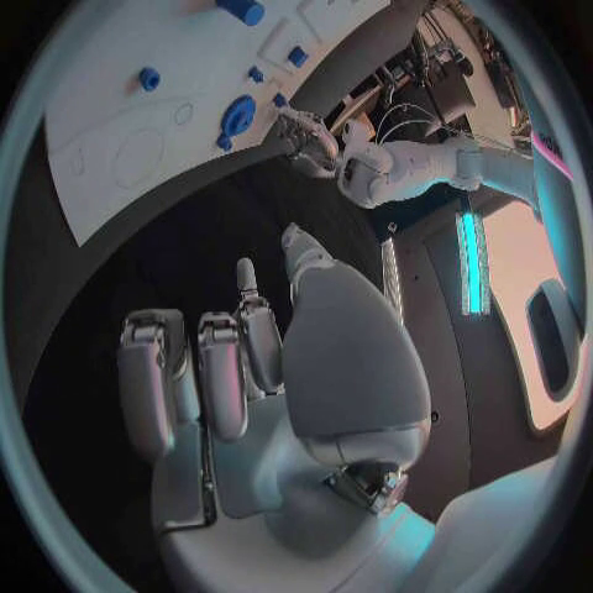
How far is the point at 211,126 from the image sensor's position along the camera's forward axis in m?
0.17

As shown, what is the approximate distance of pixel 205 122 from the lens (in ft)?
0.51

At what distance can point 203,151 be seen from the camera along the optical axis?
198 mm

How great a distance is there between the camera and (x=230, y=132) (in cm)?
19.6

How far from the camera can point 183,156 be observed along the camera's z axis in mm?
170
